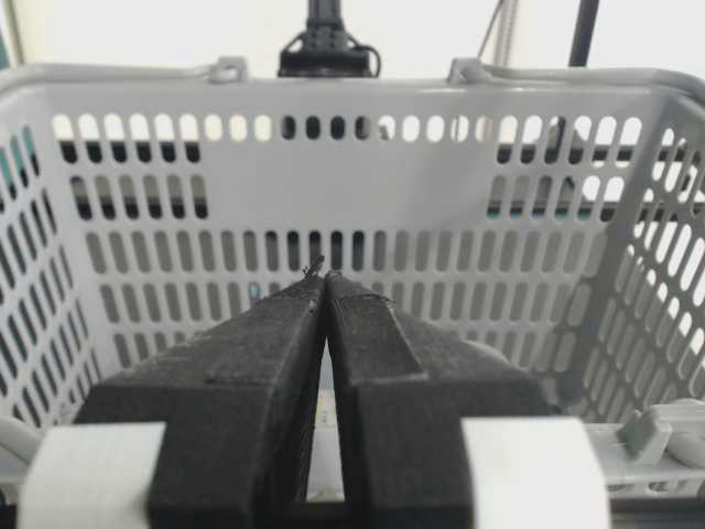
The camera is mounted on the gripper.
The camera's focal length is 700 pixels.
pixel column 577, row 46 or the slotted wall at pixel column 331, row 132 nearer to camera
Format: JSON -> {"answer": "slotted wall at pixel column 331, row 132"}
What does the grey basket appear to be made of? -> Molded plastic
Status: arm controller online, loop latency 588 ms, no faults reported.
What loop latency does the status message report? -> The reported loop latency is 588 ms.
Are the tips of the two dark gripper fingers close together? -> Yes, the two finger tips are close together.
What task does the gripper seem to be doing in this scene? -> It seems to be reaching into a basket, perhaps to pick something up or put something down.
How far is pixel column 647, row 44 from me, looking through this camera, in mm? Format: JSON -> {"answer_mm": 1138}
